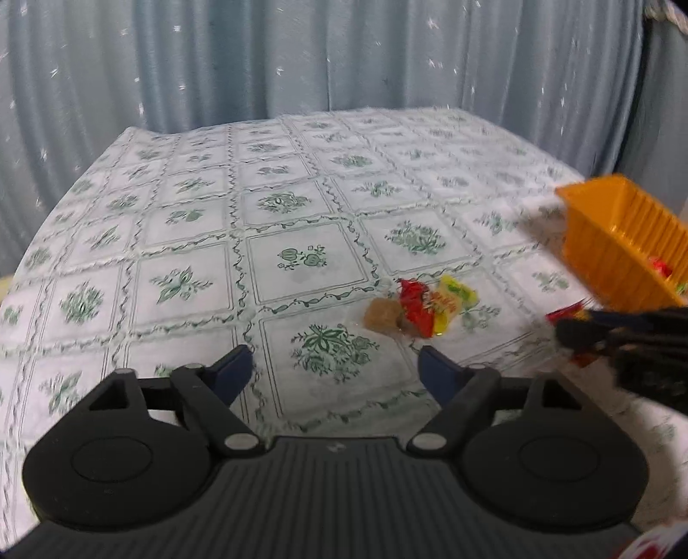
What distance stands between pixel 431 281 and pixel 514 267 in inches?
3.43

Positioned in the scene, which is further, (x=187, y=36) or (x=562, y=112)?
(x=562, y=112)

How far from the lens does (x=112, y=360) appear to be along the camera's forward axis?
18.1 centimetres

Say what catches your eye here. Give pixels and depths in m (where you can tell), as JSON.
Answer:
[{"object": "red candy", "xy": [414, 308], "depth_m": 0.197}, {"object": "brown candy", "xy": [382, 317], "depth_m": 0.205}, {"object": "tray", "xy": [619, 241]}, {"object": "yellow candy", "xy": [456, 301], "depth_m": 0.213}]

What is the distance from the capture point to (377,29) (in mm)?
577

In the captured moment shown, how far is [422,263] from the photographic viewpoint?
0.843ft

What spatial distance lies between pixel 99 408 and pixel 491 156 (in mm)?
536

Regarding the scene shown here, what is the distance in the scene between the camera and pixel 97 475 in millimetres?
41

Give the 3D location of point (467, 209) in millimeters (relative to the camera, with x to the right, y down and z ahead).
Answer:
(141, -67, 319)

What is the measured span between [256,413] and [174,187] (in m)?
0.306

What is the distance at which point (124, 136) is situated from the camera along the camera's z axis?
0.481 m

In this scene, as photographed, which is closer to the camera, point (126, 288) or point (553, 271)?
point (126, 288)

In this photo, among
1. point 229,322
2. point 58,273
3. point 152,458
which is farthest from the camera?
point 58,273

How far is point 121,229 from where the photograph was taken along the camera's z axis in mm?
290

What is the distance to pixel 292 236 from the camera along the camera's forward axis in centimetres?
27.9

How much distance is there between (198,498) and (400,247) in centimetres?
24.9

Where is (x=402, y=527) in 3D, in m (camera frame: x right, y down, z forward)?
(0.011, 0.041, 0.039)

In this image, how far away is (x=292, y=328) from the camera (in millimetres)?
210
